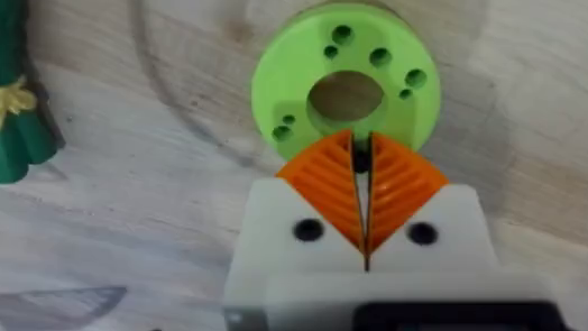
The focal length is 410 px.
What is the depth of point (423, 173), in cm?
17.0
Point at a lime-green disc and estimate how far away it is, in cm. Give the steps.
Location: (343, 36)
Endpoints: (253, 85), (435, 72)
Apparent span = sqrt((435 - 253)^2 + (85 - 72)^2) = 182 px
True span: about 8.3 cm
Distance from the camera = focal length * true span / apparent span = 410 * 8.3 / 182 = 18.7 cm
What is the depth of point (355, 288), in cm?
11.1
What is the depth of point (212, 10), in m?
0.188
